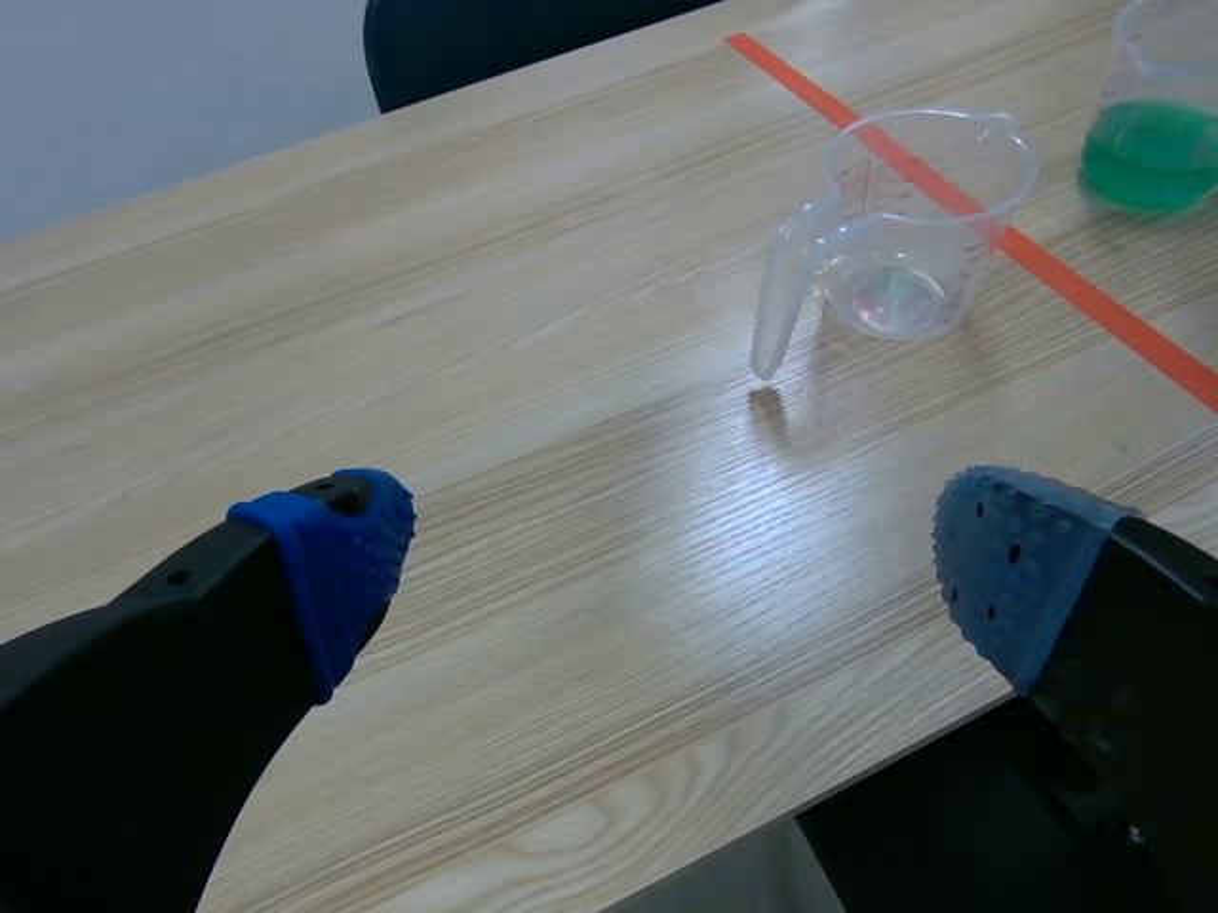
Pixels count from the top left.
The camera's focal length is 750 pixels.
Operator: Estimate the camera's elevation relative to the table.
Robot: 0.29 metres
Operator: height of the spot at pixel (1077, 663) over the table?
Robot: 0.20 metres
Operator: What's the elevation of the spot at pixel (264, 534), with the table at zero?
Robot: 0.22 metres
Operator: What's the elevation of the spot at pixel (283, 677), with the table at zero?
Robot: 0.21 metres
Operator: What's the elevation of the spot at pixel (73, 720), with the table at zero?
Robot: 0.23 metres
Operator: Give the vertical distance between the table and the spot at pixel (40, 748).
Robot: 0.23 metres
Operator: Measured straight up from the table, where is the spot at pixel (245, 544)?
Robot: 0.22 metres
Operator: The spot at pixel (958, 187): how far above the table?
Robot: 0.05 metres
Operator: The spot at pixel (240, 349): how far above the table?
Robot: 0.00 metres
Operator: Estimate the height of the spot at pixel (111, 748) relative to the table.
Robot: 0.23 metres
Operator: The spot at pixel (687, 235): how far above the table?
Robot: 0.00 metres
